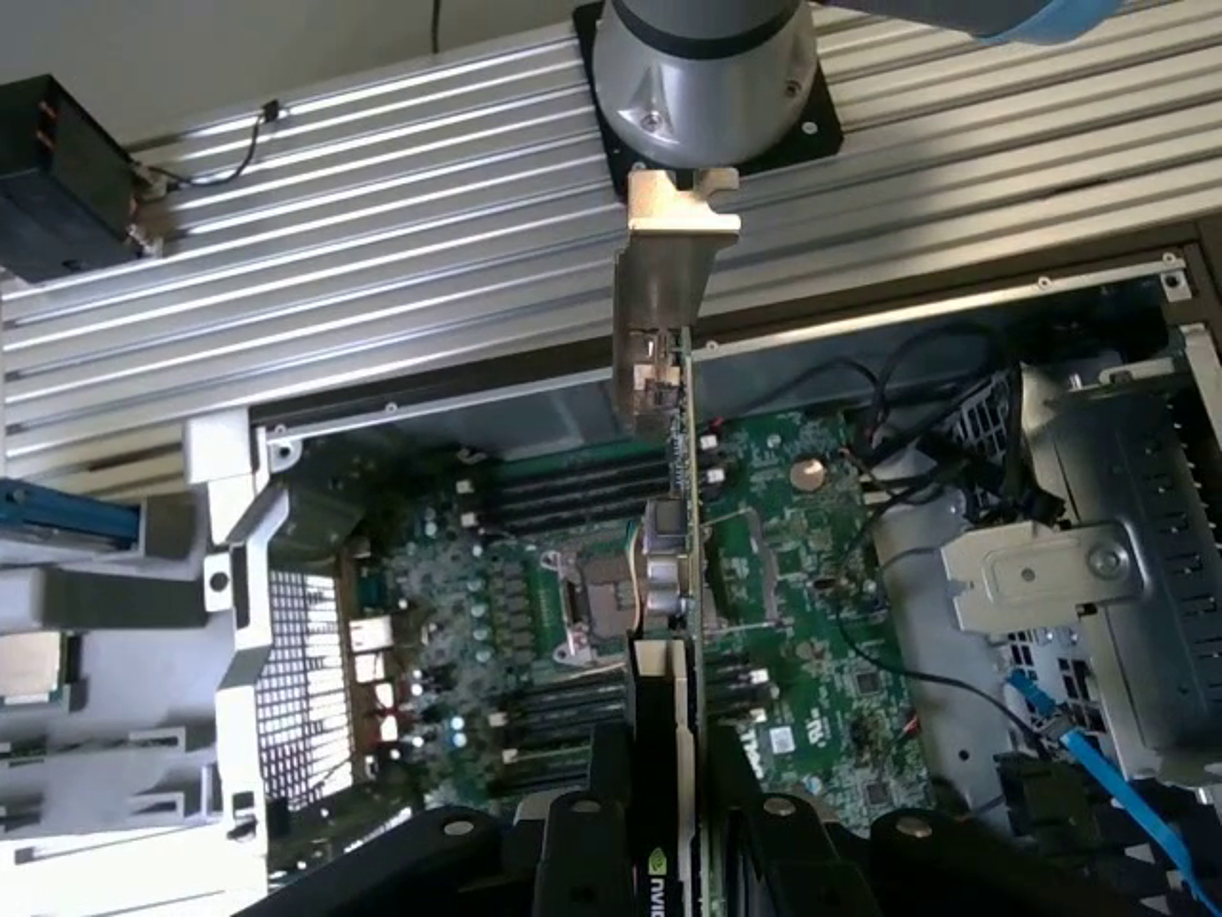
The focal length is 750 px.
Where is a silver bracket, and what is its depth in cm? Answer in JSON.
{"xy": [1024, 574], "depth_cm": 34.7}
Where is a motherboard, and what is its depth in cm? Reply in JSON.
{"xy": [506, 574], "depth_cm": 44.7}
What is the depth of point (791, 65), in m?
0.472
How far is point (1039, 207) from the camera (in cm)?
48.2
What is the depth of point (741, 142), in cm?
49.2
